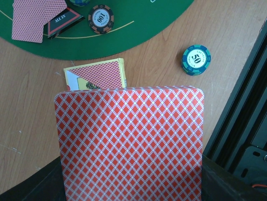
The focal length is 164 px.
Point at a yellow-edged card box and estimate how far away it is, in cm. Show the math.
Pixel: (96, 75)
Opposite edges: (65, 80), (125, 72)
Apparent size = √((125 - 65)² + (80 - 72)²) = 61 px
Real size ≈ 9.3 cm
Distance from the camera = focal length × real size / apparent size = 164 × 9.3 / 61 = 25.0 cm
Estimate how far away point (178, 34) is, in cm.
25.0
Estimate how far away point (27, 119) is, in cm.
29.0
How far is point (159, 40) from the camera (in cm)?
25.4
